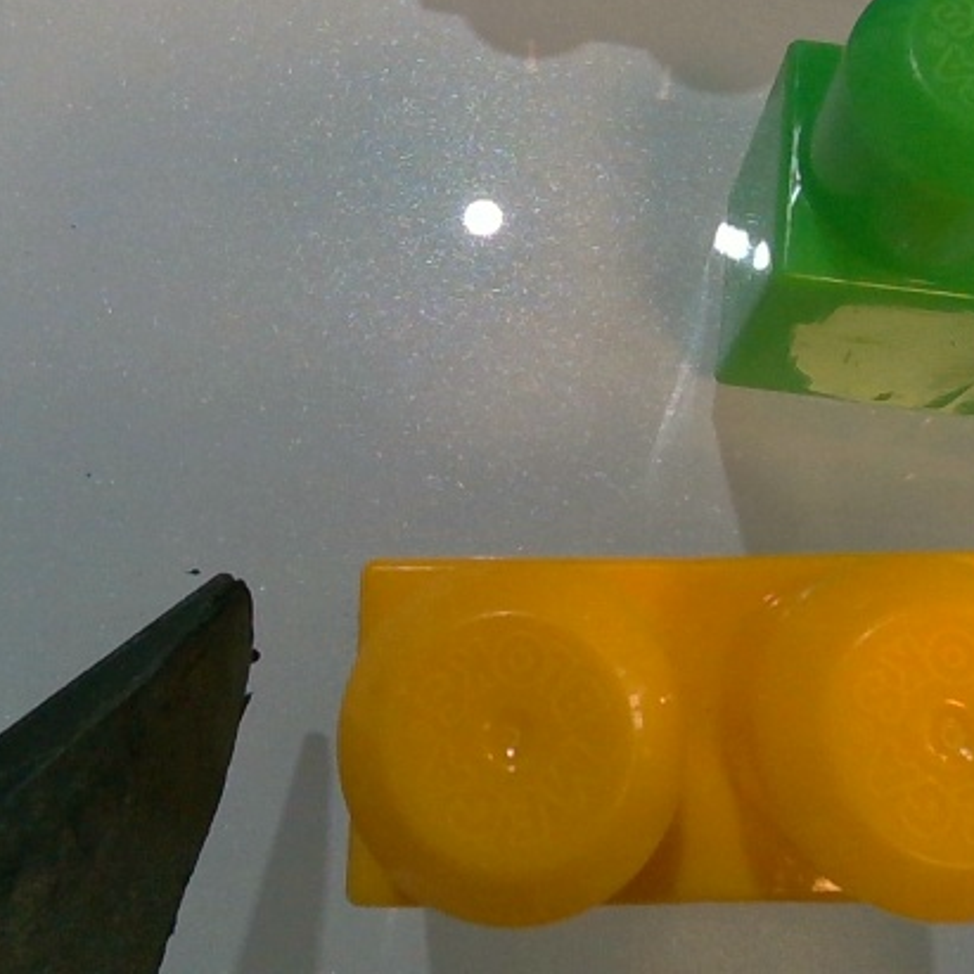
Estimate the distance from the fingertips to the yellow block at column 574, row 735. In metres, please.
Distance is 0.036 metres.
